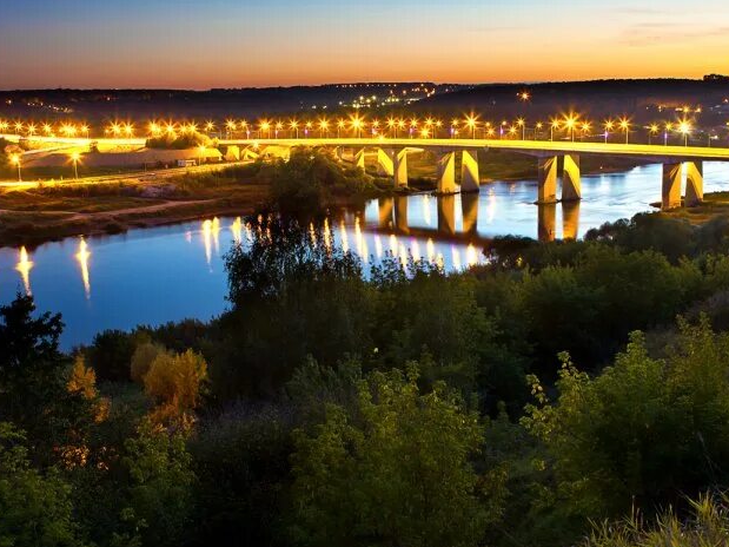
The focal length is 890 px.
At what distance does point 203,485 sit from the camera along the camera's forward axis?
15838 mm

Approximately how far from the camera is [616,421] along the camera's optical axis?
10021 mm

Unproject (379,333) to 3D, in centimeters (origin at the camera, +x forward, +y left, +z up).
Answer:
(2761, -49, -187)

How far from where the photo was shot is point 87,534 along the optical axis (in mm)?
13551

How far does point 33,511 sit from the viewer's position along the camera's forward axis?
1305 centimetres

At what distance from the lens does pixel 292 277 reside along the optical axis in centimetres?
2822

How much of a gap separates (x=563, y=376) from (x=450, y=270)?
44.5 meters

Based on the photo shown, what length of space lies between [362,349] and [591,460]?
16.2 metres

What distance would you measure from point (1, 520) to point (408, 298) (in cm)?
1689

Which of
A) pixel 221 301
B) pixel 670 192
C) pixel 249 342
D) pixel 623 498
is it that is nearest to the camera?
pixel 623 498

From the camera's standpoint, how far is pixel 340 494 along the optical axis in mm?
11841

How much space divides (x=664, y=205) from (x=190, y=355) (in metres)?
50.2

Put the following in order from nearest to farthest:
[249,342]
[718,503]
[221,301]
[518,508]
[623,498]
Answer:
1. [718,503]
2. [623,498]
3. [518,508]
4. [249,342]
5. [221,301]

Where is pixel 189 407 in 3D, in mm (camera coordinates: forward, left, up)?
(31154, 6124, -4699)

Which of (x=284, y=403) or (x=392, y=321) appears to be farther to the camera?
(x=392, y=321)

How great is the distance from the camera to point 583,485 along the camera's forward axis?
978 cm

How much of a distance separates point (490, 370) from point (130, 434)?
1035 centimetres

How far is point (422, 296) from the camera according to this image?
89.8ft

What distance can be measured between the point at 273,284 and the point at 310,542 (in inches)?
677

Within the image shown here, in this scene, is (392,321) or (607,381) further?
(392,321)

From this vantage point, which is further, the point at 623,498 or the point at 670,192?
the point at 670,192

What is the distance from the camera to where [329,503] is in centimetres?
1192

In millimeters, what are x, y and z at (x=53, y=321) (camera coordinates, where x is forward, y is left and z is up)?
(20096, 6950, -1085)
